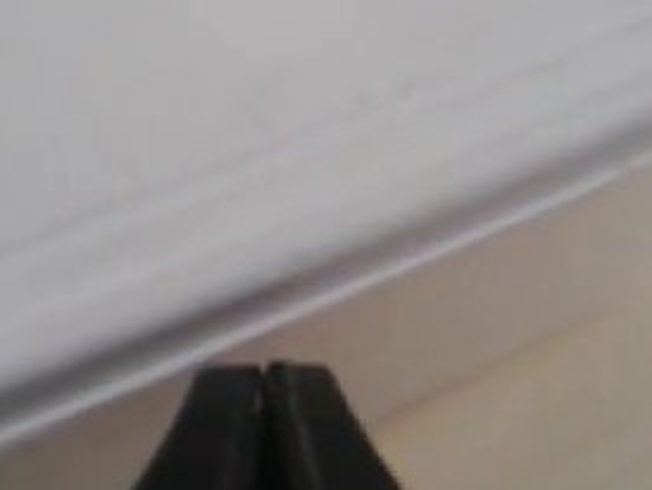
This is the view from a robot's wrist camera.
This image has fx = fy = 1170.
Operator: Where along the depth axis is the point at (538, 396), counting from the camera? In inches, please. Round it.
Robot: About 7 in
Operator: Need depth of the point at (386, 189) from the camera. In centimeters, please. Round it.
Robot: About 12 cm
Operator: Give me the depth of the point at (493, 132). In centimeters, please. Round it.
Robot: About 12 cm
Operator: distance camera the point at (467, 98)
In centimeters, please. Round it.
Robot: About 13 cm
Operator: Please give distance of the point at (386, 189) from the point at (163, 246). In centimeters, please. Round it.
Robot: About 2 cm
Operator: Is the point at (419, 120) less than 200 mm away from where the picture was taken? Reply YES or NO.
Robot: YES
